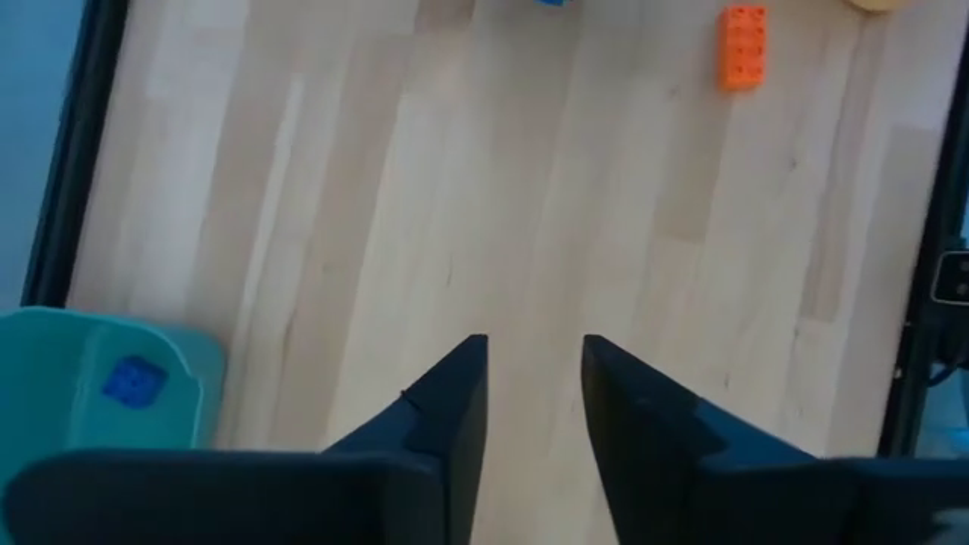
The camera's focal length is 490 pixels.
Input: Estimate how much forward motion is left before the fingertips draw level with the small blue block.
(a) 239 mm
(b) 621 mm
(c) 148 mm
(d) 385 mm
Output: a
Input: Is the small blue block left or right of the robot hand?
(a) right
(b) left
Output: b
